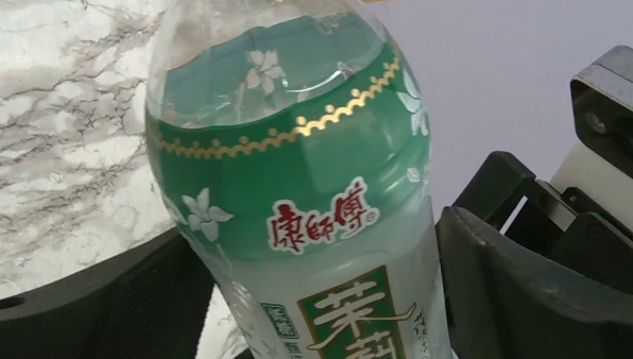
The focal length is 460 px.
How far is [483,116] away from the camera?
2.366ft

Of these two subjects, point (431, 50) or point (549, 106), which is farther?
point (431, 50)

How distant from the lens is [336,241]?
0.299 ft

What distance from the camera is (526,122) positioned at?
2.263 feet

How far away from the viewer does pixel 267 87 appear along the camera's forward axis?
0.082 metres

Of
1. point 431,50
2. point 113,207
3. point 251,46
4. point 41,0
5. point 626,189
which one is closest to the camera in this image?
point 251,46

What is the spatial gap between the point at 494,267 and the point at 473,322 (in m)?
0.025

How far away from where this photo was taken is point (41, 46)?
366 mm

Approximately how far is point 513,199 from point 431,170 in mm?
595

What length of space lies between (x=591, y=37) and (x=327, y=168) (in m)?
0.701

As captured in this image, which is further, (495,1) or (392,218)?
(495,1)

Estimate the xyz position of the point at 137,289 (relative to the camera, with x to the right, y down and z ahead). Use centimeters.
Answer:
(-3.5, 2.1, 9.4)

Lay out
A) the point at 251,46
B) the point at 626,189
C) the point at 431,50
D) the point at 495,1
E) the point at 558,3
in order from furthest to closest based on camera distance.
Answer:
the point at 431,50, the point at 495,1, the point at 558,3, the point at 626,189, the point at 251,46

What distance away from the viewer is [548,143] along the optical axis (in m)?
0.680

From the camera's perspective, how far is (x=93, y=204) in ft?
1.382

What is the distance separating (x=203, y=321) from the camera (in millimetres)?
136

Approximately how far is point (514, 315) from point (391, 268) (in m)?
0.029

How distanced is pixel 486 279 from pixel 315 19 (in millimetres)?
67

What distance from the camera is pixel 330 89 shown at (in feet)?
0.270

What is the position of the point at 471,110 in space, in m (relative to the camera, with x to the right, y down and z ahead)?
(0.252, -0.112, 0.729)

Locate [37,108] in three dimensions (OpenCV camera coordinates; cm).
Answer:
(-21.5, -5.5, 37.0)

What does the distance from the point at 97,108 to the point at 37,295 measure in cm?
37.0

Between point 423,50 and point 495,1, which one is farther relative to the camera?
point 423,50
